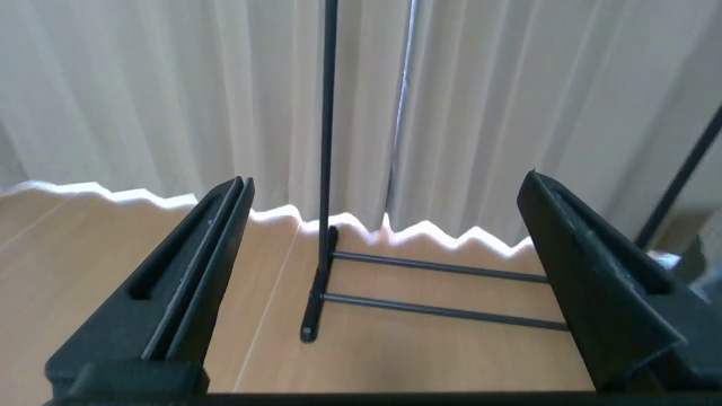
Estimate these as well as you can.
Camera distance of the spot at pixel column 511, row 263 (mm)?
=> 1108mm
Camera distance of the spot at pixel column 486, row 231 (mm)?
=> 1152mm
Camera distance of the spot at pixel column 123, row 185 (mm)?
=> 1255mm
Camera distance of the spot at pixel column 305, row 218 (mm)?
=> 1195mm
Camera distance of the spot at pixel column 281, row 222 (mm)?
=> 1207mm
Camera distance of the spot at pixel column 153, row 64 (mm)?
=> 984mm
